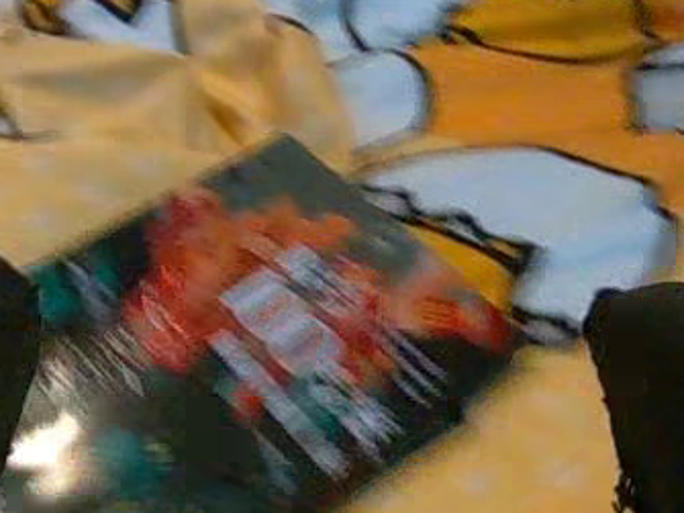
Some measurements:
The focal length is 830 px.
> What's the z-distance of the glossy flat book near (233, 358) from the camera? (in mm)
Around 283 millimeters.
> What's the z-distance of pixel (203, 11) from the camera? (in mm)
Around 420 millimeters.
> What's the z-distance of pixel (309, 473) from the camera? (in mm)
Around 257 millimeters.
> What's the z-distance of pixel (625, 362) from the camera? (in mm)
Around 100 millimeters.
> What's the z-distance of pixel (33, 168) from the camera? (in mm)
Around 320 millimeters.
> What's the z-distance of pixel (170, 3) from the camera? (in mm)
Around 429 millimeters.
